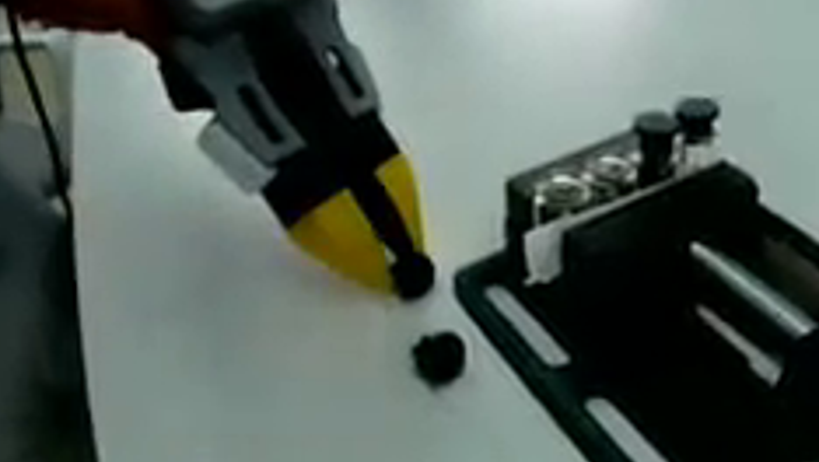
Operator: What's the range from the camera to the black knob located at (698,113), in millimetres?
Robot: 285 mm
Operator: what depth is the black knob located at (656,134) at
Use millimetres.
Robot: 277 mm
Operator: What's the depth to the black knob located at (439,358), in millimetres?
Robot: 263 mm
